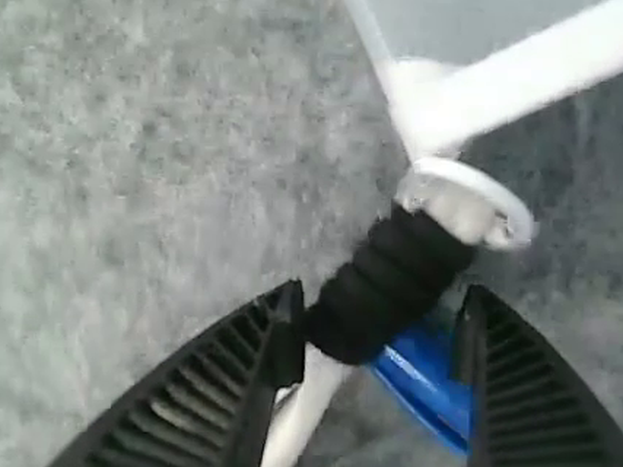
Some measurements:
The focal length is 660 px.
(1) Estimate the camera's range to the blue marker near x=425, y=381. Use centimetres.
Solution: It's roughly 13.7 cm from the lens.
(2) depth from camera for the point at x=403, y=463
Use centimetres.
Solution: 14.6 cm.
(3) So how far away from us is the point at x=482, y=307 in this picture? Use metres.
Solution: Maybe 0.120 m.
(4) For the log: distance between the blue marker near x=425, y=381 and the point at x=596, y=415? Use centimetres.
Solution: Approximately 4.7 cm.
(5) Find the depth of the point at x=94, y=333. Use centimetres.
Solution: The camera is 16.8 cm from the point at x=94, y=333.
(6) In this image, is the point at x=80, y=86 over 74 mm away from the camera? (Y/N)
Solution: Y
